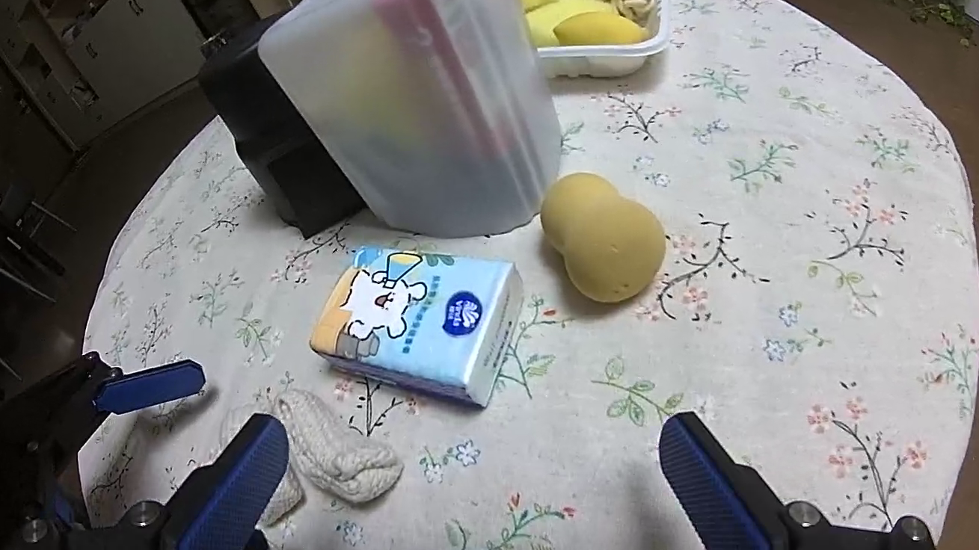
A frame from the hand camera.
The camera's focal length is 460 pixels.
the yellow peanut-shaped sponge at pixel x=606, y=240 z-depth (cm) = 15.3
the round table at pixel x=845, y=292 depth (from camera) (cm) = 14.1
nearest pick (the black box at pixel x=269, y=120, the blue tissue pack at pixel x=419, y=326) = blue tissue pack
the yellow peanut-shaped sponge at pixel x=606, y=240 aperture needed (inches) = 1.4
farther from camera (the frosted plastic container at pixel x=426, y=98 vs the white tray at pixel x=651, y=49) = white tray
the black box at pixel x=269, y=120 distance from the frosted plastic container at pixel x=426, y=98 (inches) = 4.1
